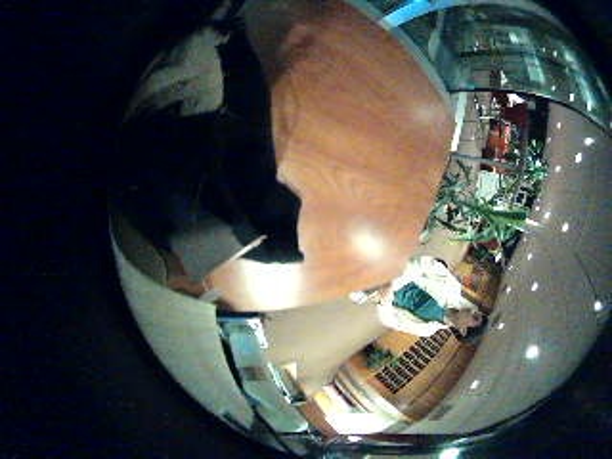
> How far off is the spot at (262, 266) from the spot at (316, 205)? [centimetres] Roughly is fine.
14
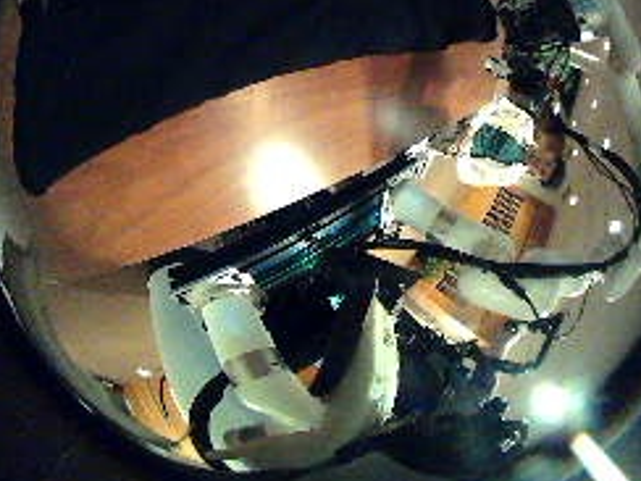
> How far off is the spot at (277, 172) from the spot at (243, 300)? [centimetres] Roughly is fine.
27
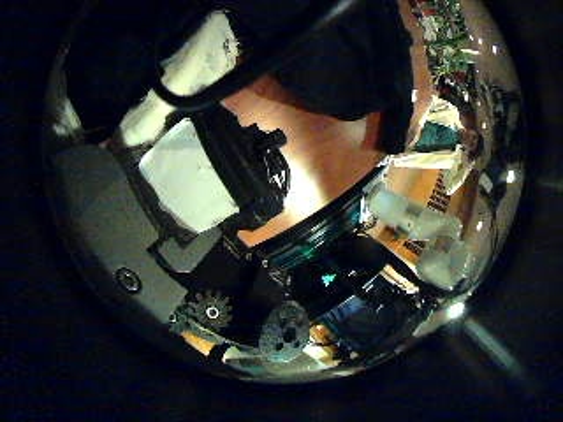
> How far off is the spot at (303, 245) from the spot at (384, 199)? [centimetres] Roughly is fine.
26
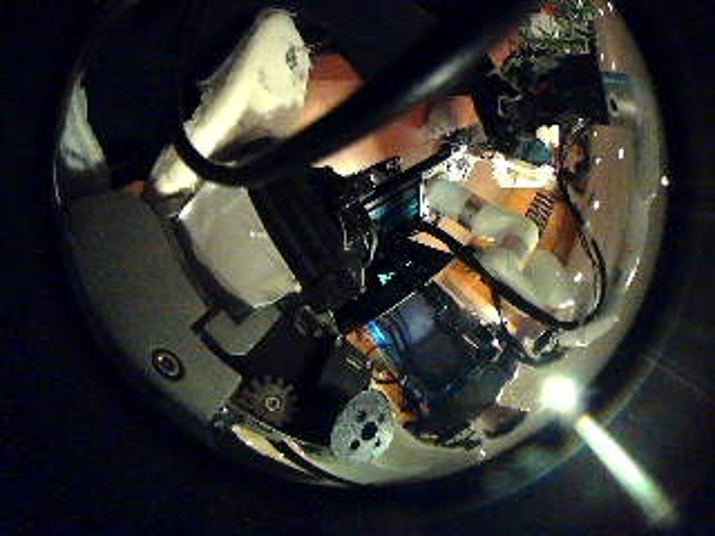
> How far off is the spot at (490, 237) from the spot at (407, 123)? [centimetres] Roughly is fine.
32
